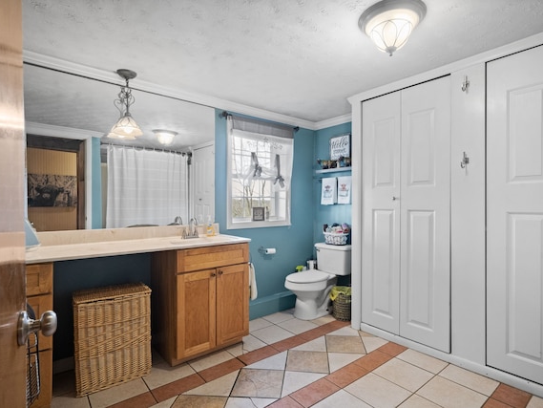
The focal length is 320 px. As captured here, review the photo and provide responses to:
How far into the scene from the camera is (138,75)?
260cm

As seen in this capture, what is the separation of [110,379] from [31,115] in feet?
6.15

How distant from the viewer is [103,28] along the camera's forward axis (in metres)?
1.91

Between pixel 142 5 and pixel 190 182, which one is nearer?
pixel 142 5

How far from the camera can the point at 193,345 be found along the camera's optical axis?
2.42 meters

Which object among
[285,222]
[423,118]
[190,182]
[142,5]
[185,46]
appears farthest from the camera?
[285,222]

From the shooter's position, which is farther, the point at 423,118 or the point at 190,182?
the point at 190,182

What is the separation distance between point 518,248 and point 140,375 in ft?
8.83

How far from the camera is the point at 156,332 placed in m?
2.72

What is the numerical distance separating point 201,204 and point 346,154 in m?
1.74

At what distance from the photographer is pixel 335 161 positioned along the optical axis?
150 inches

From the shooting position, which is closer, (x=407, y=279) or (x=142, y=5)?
(x=142, y=5)

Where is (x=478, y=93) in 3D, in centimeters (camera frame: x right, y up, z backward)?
(147, 78, -224)

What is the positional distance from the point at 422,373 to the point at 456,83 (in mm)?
2118

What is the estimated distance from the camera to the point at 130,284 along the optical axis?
2490mm

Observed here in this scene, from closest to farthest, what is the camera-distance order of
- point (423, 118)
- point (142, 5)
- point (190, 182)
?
1. point (142, 5)
2. point (423, 118)
3. point (190, 182)

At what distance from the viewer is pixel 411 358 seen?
2.47 metres

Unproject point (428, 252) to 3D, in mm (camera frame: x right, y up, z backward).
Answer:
(1253, -387, -2526)

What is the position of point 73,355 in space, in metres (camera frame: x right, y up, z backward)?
(-1.45, -1.11, -2.41)

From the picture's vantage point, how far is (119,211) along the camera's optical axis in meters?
2.64

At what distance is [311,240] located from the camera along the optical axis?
4118mm

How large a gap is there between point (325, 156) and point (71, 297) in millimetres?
2973

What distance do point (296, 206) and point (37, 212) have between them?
8.35ft
